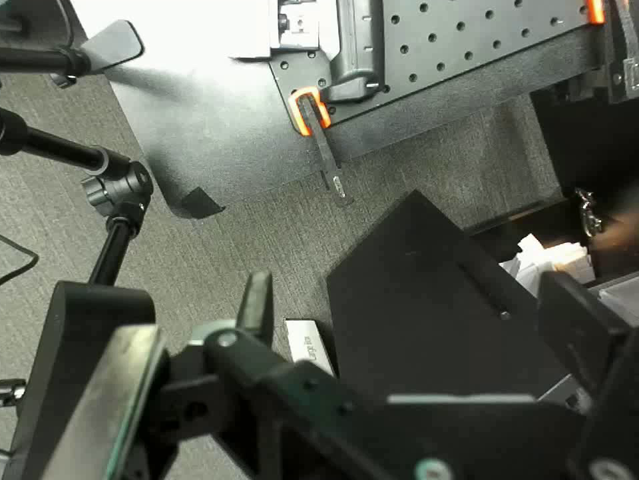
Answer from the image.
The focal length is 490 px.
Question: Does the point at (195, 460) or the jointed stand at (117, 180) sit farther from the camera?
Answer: The point at (195, 460) is more distant.

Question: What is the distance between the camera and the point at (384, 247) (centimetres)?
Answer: It's about 110.2 cm away.

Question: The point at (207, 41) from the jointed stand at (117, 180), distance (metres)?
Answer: Roughly 0.145 m in a straight line.

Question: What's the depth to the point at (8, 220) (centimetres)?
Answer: Approximately 127.1 cm.

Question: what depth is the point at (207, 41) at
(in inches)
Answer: Roughly 16.9 in.

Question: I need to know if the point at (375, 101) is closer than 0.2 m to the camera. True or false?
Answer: False

